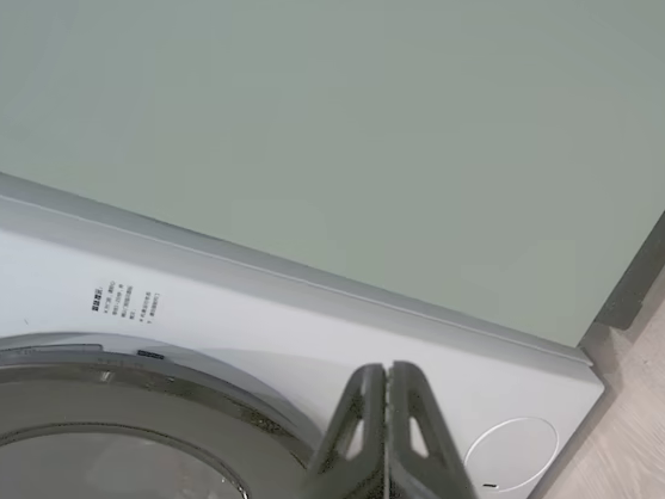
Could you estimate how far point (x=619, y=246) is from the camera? By my estimate, point (x=619, y=246) is 0.551 metres from the camera.
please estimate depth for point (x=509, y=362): Along the camera's viewing axis, point (x=509, y=362) is 0.576 metres out.
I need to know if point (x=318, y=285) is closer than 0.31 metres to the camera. No
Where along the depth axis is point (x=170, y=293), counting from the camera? Point (x=170, y=293) sits 0.494 metres from the camera.
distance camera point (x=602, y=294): By my estimate, point (x=602, y=294) is 0.570 metres from the camera.
